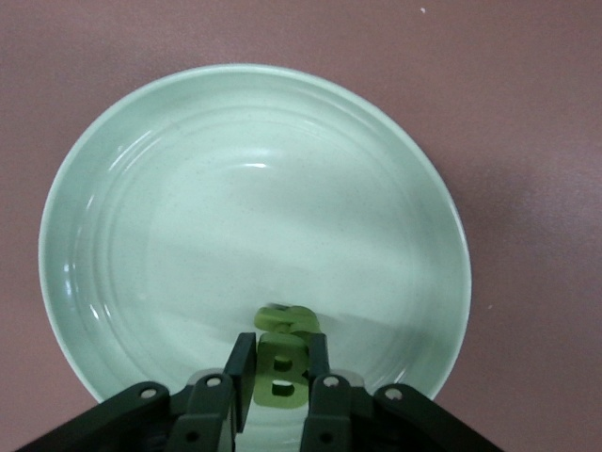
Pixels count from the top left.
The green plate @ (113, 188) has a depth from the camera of 0.176 m.
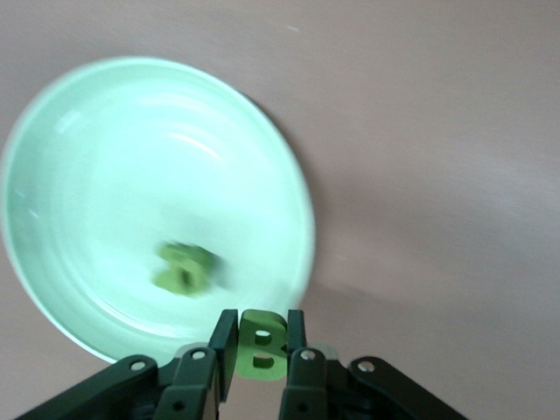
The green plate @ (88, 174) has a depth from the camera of 0.226 m.
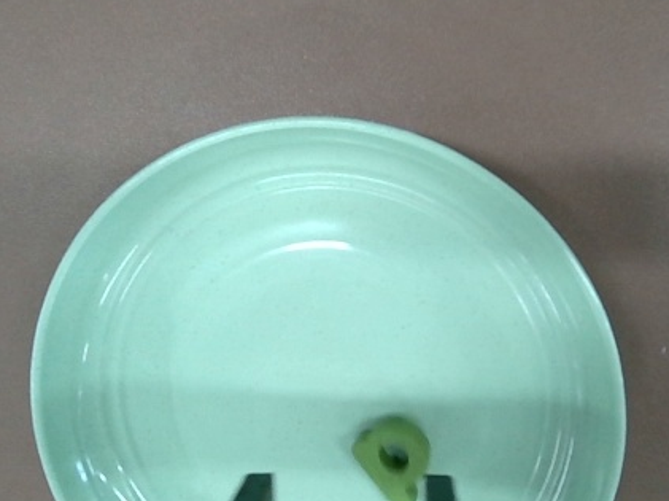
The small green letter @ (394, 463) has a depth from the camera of 0.211 m.
